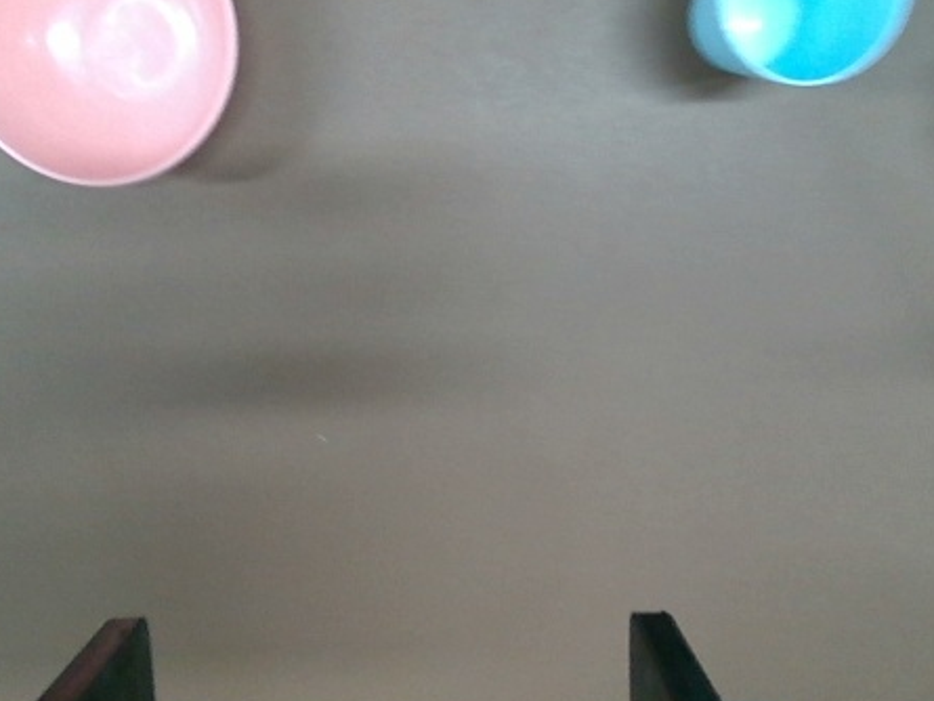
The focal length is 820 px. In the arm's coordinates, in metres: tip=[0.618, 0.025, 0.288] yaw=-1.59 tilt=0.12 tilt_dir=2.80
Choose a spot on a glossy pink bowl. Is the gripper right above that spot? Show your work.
Glossy pink bowl: pixel (87, 19)
Where the gripper would land: (442, 317)
Offset right in the picture ~ -0.173 m
Offset up in the picture ~ 0.155 m
Picture right, in the arm's axes = (cos(yaw), sin(yaw)) = (cos(-1.59), sin(-1.59)) = (-0.019, -1.000)
Picture up, in the arm's axes = (-sin(yaw), cos(yaw)) = (1.000, -0.019)
Move = offset right * picture right + offset up * picture up = -0.173 * (-0.019, -1.000) + 0.155 * (1.000, -0.019) = (0.158, 0.170) m
Target = tip + move = (0.618, 0.025) + (0.158, 0.170) = (0.776, 0.195) m
Length of the move = sqrt(0.158**2 + 0.170**2) = 0.232 m
Lined up (within 0.02 m)? 0.232 >= 0.02, so no
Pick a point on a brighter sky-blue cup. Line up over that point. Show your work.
Brighter sky-blue cup: pixel (804, 1)
Where the gripper would land: (442, 317)
Offset right in the picture ~ 0.179 m
Offset up in the picture ~ 0.158 m
Picture right, in the arm's axes = (cos(yaw), sin(yaw)) = (cos(-1.59), sin(-1.59)) = (-0.019, -1.000)
Picture up, in the arm's axes = (-sin(yaw), cos(yaw)) = (1.000, -0.019)
Move = offset right * picture right + offset up * picture up = 0.179 * (-0.019, -1.000) + 0.158 * (1.000, -0.019) = (0.155, -0.182) m
Target = tip + move = (0.618, 0.025) + (0.155, -0.182) = (0.773, -0.157) m
Length of the move = sqrt(0.155**2 + (-0.182)**2) = 0.239 m
Lined up before moving (within 0.02 m)? 0.239 >= 0.02, so no
